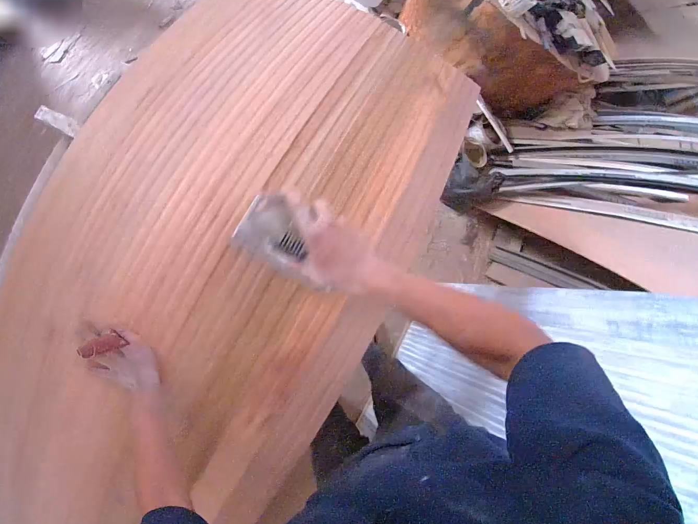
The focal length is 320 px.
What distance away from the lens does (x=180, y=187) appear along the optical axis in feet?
1.68

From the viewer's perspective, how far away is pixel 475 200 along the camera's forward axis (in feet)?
4.76

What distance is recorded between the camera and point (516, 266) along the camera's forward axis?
1441 millimetres

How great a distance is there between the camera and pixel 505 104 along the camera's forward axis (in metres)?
1.32

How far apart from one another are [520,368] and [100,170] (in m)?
0.72

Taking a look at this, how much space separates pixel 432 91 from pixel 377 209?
365 mm

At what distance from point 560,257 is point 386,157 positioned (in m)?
1.18

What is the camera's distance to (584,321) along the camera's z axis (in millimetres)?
669

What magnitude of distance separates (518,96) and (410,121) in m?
1.06

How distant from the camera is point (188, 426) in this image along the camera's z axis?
0.48 m

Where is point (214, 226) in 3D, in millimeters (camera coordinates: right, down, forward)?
(-232, -63, 524)

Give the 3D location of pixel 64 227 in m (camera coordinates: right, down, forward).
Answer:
(-0.522, -0.073, 0.423)

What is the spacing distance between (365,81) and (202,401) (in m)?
0.73

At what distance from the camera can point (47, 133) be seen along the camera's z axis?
94.5 centimetres

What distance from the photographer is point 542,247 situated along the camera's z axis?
138.9 centimetres

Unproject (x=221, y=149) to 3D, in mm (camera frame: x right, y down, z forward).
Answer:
(-229, -213, 538)

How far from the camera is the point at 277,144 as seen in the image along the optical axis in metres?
0.57

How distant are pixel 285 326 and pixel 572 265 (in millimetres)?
1399
